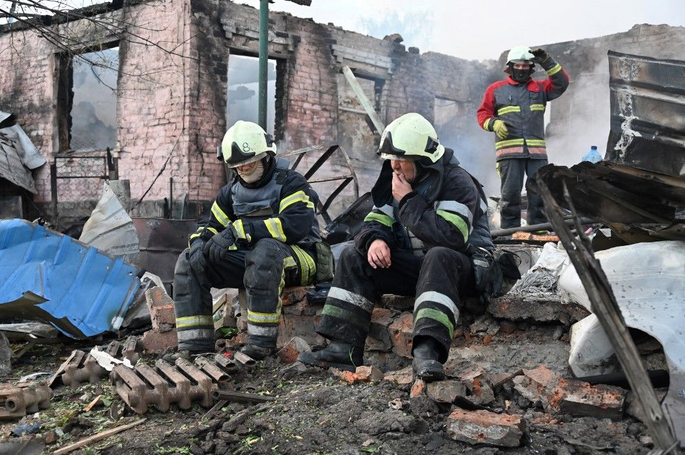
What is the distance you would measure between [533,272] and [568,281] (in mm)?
1737

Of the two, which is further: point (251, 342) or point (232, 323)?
point (232, 323)

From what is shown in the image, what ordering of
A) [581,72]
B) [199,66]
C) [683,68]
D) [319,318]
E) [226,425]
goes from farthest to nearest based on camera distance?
[581,72]
[199,66]
[319,318]
[683,68]
[226,425]

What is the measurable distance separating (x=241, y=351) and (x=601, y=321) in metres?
3.07

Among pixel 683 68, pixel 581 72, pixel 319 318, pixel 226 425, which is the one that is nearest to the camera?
pixel 226 425

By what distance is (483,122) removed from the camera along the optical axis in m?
7.00

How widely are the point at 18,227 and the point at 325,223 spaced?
4370mm

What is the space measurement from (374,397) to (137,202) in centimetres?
975

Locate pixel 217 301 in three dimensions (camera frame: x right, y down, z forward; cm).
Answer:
(-119, 70, 633)

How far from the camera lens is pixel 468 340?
425 centimetres

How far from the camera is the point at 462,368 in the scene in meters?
3.65

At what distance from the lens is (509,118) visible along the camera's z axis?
22.4ft

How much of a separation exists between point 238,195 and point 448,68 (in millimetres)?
12457

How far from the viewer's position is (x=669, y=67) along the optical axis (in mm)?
4318

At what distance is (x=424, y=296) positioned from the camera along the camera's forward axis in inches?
139

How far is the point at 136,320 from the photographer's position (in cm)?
645

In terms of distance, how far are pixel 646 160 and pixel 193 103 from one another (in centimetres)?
886

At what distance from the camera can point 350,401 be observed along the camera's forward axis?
3.34 meters

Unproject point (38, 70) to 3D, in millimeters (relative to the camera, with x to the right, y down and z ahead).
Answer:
(-6121, -3150, 13428)

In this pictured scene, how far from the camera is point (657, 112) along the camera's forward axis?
4.41 meters

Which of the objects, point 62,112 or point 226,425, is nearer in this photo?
point 226,425

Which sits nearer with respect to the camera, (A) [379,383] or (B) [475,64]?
(A) [379,383]

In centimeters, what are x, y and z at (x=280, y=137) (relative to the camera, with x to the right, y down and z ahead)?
(-121, -174, 1292)
